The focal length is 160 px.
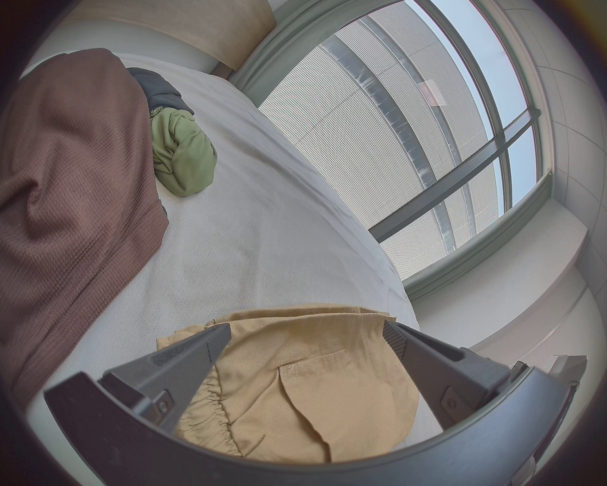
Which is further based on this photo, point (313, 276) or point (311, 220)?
point (311, 220)

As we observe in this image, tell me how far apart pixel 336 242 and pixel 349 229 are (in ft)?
0.853

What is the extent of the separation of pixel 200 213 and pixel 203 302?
9.8 centimetres

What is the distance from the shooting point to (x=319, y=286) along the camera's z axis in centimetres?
26.2

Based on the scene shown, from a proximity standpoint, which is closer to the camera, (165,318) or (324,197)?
(165,318)

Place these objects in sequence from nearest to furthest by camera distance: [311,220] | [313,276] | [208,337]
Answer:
[208,337]
[313,276]
[311,220]

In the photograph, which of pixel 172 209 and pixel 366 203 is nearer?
pixel 172 209

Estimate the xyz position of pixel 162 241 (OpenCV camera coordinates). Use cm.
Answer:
(-12.4, -0.1, 11.6)

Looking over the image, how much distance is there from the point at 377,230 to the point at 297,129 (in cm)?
104.6

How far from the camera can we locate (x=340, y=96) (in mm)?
825

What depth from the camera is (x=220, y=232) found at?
0.173 metres

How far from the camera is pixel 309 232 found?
0.344m

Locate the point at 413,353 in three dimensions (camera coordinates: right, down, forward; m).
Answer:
(0.051, 0.051, 0.058)

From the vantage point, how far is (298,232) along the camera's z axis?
0.308m

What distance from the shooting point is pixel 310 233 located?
345mm

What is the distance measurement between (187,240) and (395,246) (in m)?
1.607

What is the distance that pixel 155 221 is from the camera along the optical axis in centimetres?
10.9

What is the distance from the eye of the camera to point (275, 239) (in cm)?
24.3

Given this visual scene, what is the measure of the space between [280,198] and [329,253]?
160 mm

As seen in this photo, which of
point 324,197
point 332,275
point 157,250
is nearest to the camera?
point 157,250

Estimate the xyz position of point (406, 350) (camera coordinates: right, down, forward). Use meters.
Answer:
(0.051, 0.053, 0.064)

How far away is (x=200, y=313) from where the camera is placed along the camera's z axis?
11.4 centimetres

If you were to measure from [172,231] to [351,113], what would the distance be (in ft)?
4.025
